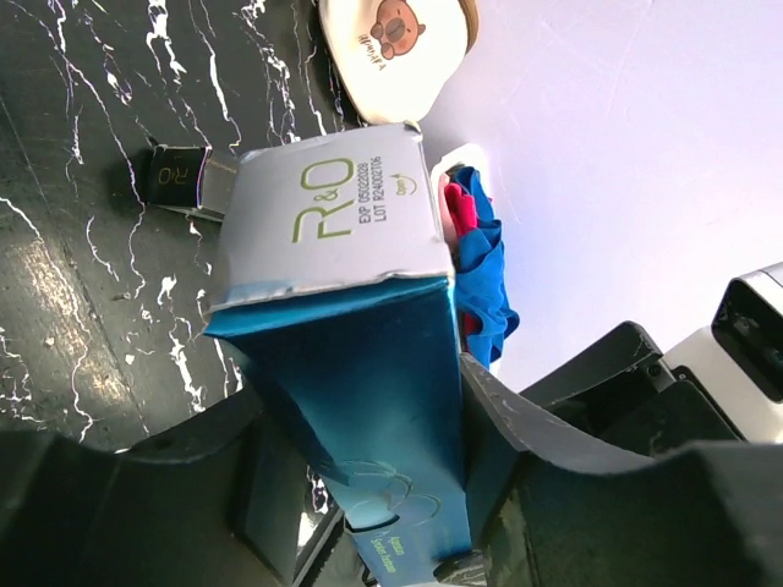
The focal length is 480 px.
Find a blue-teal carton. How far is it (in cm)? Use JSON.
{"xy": [333, 296], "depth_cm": 7.4}
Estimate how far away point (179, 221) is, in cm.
33.6
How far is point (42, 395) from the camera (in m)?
0.251
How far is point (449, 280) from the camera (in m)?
0.073
